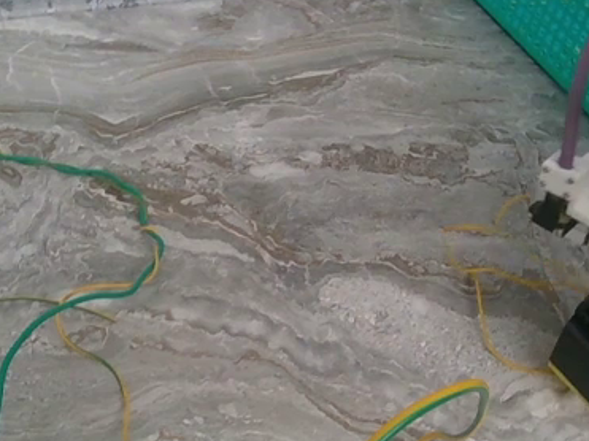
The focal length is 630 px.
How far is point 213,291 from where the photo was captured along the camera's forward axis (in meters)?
0.36

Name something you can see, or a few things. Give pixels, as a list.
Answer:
- green-and-yellow cable (410, 417)
- green cable (37, 322)

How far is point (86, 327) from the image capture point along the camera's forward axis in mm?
337

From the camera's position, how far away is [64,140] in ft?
1.37

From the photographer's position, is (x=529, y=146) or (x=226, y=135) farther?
(x=529, y=146)

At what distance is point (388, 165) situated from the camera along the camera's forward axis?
45.9 centimetres

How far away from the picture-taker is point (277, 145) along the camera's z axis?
0.45m

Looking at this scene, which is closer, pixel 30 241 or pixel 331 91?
pixel 30 241

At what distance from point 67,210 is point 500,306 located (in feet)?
0.91

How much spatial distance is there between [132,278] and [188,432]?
97 mm

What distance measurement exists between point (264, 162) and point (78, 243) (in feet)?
0.45

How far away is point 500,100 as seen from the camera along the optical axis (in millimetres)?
537

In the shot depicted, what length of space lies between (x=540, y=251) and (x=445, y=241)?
0.239ft

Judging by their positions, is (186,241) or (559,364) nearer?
(559,364)

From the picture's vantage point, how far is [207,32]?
51.8 cm

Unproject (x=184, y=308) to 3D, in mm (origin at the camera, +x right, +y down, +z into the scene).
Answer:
(-62, 50, 354)

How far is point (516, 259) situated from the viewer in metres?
0.42

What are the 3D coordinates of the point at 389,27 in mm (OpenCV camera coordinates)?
(87, -175, 574)
